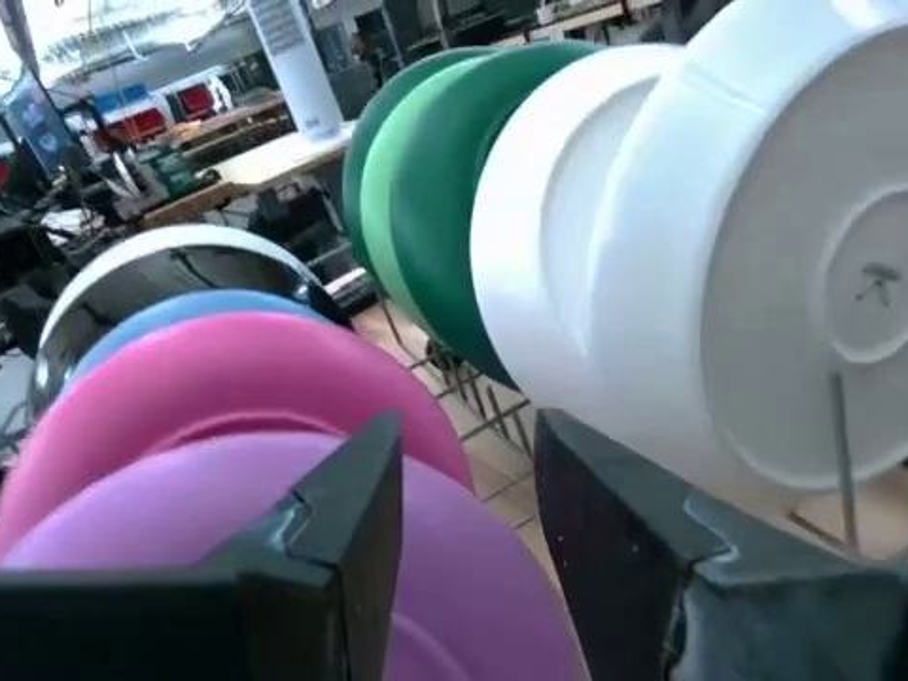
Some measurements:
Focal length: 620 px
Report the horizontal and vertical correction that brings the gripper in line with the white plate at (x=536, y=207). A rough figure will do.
40 mm to the right, 17 mm up
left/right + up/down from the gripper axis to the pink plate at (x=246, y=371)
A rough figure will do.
67 mm to the left, 28 mm down
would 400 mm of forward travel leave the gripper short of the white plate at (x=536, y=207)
Nope
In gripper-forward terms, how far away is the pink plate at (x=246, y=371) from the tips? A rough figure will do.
96 mm
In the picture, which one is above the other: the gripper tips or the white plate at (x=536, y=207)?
The white plate at (x=536, y=207)
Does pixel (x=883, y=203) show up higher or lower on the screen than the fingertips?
Higher
